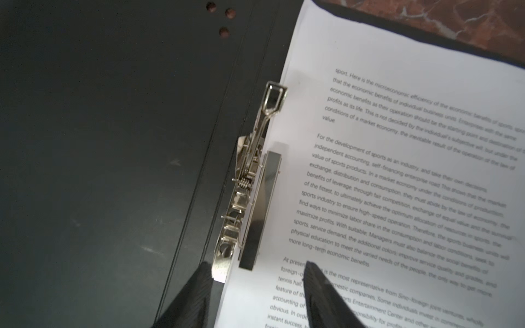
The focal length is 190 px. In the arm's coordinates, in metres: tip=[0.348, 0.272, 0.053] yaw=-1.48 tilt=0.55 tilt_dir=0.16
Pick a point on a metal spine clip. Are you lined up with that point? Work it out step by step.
Metal spine clip: pixel (261, 210)
Where the gripper would land: (255, 256)
Gap right in the image ≈ 0.004 m
Gap up in the image ≈ 0.026 m
Image right, in the arm's axes = (cos(yaw), sin(yaw)) = (cos(-1.48), sin(-1.48)) = (0.091, -0.996)
Image up, in the arm's axes = (-sin(yaw), cos(yaw)) = (0.996, 0.091)
Move = gap right * image right + gap up * image up = 0.004 * (0.091, -0.996) + 0.026 * (0.996, 0.091) = (0.026, -0.002) m
New position = tip + move = (0.348, 0.272) + (0.026, -0.002) = (0.374, 0.270) m
Length of the move = sqrt(0.026^2 + (-0.002)^2) = 0.026 m
Lined up (within 0.02 m)? 0.026 >= 0.02, so no
